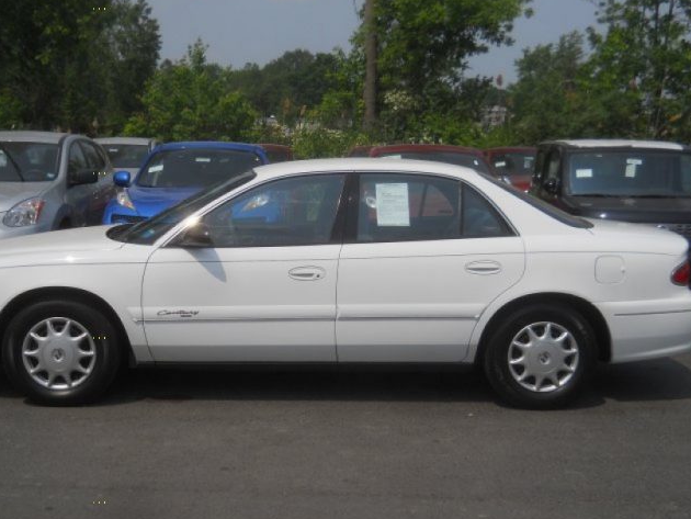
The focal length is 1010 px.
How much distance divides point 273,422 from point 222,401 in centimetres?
59

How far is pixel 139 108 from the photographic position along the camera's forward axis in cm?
5863

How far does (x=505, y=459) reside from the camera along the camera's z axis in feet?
18.2

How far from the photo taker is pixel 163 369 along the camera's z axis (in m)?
6.84

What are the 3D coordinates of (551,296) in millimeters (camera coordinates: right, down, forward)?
(1287, 234, 6370)

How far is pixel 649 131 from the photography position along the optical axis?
80.6 feet

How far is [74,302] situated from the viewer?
20.5ft

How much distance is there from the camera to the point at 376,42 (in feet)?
91.8

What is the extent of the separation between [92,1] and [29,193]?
25946 mm

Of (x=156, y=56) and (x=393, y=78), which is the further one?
(x=156, y=56)

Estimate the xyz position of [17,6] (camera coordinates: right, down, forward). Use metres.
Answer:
(-10.73, -8.28, 32.86)

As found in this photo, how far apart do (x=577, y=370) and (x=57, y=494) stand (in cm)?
325

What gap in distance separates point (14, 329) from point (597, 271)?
3.65m

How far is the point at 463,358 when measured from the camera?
6.42m

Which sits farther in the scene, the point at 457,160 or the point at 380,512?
the point at 457,160

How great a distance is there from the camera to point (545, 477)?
5251 millimetres

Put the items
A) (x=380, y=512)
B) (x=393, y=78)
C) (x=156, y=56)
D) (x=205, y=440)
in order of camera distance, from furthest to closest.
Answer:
1. (x=156, y=56)
2. (x=393, y=78)
3. (x=205, y=440)
4. (x=380, y=512)

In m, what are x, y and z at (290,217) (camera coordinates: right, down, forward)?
(-0.35, -0.26, 6.42)

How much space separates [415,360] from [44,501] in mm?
2540

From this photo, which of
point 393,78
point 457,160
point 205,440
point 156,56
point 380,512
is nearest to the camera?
point 380,512

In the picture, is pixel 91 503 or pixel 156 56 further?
pixel 156 56

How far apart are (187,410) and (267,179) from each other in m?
1.55

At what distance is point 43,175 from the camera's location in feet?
36.2
